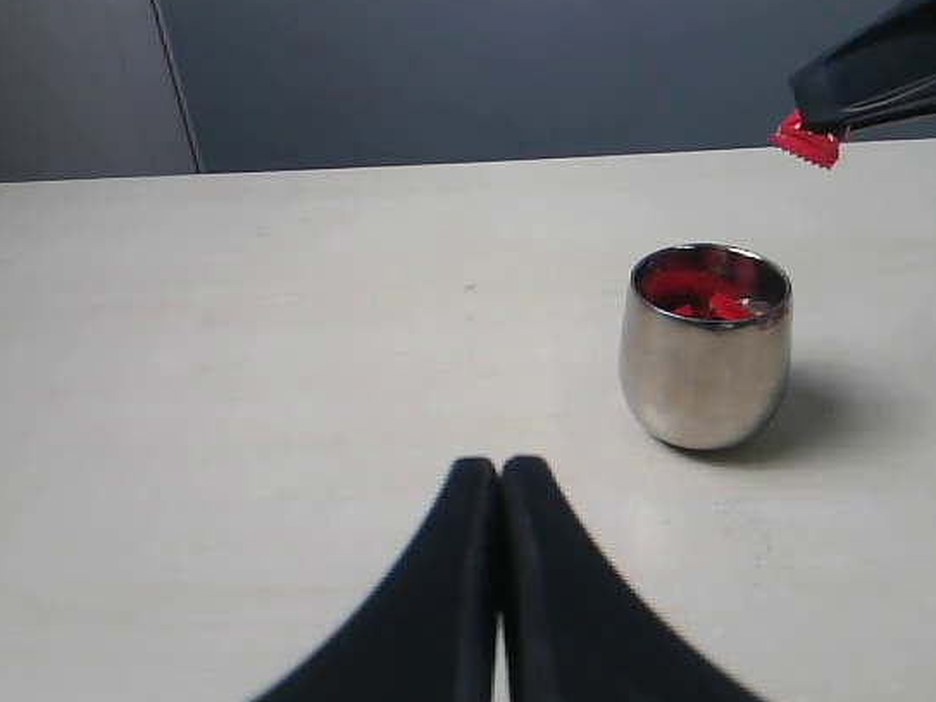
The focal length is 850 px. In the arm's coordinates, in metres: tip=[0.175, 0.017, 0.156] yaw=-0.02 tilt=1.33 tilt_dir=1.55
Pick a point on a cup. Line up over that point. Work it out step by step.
Cup: pixel (704, 382)
Spot straight below the gripper: below the image
Gap right in the image ≈ 0.091 m
Gap up in the image ≈ 0.209 m
Image right, in the arm's axes = (cos(yaw), sin(yaw)) = (cos(-0.02), sin(-0.02)) = (1.000, -0.020)
Image up, in the arm's axes = (-sin(yaw), cos(yaw)) = (0.020, 1.000)
Move = gap right * image right + gap up * image up = 0.091 * (1.000, -0.020) + 0.209 * (0.020, 1.000) = (0.095, 0.207) m
Target = tip + move = (0.175, 0.017) + (0.095, 0.207) = (0.270, 0.224) m
Distance to move = sqrt(0.095^2 + 0.207^2) = 0.228 m
Already lined up (within 0.02 m)? 0.228 >= 0.02, so no
